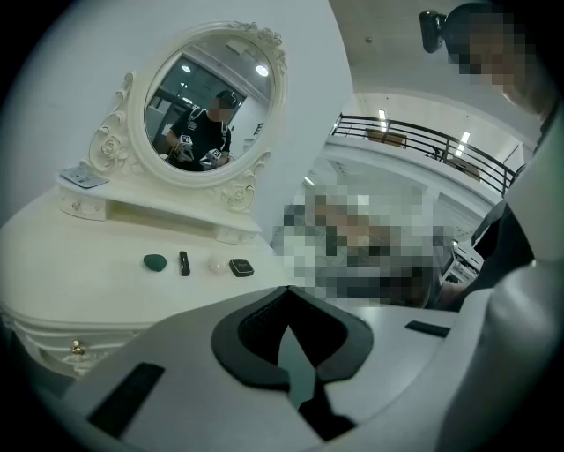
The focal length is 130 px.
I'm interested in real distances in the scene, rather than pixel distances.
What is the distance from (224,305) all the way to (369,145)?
3097 millimetres

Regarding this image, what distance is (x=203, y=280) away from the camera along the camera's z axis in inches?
11.49

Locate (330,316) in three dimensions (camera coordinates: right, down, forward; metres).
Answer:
(0.027, 0.052, 0.064)

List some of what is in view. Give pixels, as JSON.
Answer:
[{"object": "sponge", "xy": [154, 263]}]

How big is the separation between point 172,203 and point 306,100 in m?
0.746

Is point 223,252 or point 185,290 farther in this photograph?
point 223,252

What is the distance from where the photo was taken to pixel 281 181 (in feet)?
2.319

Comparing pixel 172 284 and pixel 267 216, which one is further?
pixel 267 216

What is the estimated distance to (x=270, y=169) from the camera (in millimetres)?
607

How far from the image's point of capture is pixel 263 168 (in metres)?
0.574

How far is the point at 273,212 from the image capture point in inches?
31.02

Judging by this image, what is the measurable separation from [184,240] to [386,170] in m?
2.950

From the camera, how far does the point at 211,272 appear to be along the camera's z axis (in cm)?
33.4

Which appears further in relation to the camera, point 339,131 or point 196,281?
point 339,131

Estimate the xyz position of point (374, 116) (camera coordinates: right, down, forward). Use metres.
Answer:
(2.081, -2.451, 2.210)

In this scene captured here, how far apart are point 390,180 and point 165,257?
10.771 feet

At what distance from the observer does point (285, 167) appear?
2.213 feet

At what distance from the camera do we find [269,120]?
19.56 inches
